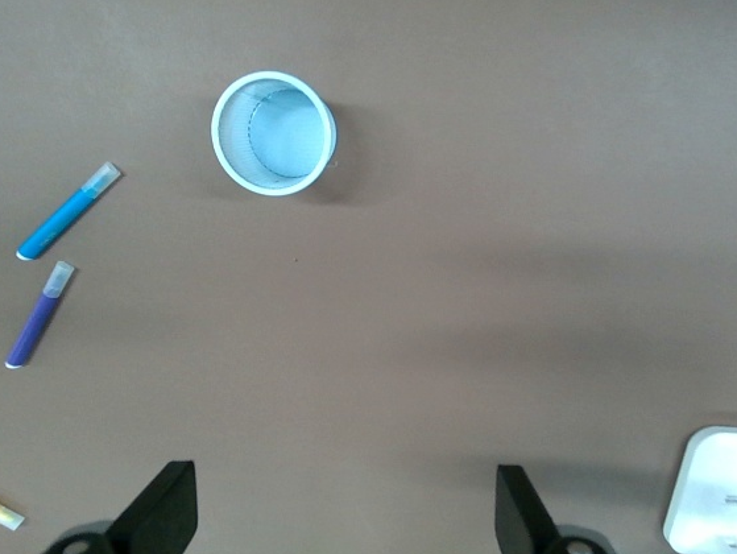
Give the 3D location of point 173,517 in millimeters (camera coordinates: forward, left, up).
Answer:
(134, 51, -64)

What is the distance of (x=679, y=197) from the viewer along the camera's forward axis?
0.490 metres

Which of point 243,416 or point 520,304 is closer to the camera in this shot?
point 520,304

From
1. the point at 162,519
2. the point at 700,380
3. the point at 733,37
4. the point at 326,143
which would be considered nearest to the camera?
the point at 162,519

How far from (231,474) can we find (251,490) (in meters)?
0.030

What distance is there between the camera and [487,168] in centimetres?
48.6

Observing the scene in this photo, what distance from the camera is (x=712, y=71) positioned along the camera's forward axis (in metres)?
0.461

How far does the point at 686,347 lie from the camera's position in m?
0.531

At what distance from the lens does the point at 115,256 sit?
1.689 feet

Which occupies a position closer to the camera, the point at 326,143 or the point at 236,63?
the point at 326,143

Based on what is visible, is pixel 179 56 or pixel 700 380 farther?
pixel 700 380

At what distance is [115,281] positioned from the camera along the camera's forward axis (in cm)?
52.1

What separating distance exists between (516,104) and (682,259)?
0.766 ft

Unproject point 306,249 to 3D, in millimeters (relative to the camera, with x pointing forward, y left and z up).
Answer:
(510, 61, 27)

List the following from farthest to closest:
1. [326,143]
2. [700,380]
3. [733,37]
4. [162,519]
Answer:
[700,380] → [733,37] → [326,143] → [162,519]

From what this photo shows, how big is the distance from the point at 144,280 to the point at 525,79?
0.417 metres

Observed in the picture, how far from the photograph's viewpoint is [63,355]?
54.3cm

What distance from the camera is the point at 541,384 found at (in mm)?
544

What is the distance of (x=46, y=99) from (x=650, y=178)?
0.573m

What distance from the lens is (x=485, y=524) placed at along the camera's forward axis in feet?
1.943

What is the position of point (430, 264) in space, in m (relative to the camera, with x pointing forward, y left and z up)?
(0.512, -0.062, 0.012)

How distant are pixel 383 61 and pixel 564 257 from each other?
10.18 inches

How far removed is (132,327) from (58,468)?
0.660 ft
